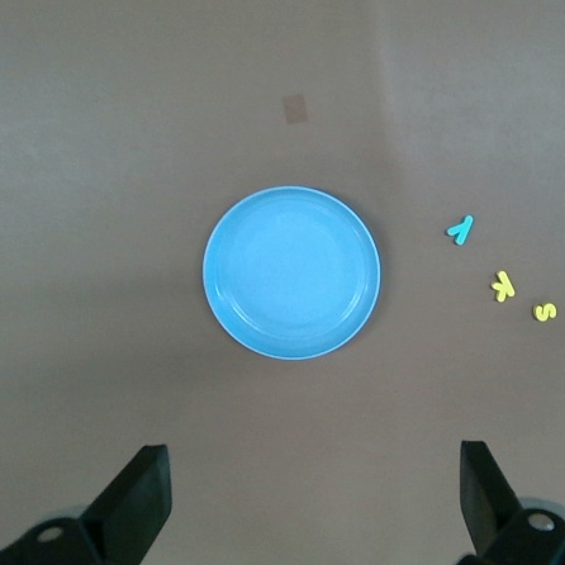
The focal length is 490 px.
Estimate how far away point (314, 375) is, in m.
0.595
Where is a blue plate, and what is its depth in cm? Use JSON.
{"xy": [292, 267], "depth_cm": 56.7}
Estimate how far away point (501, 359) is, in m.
0.599
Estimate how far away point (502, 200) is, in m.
0.567
